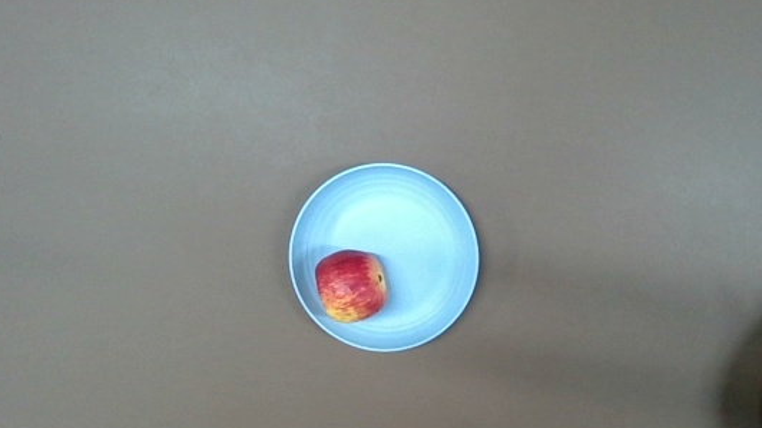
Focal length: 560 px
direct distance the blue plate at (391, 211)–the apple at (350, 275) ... 9.3 cm
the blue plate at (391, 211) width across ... 20.0 cm
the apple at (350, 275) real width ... 6.7 cm
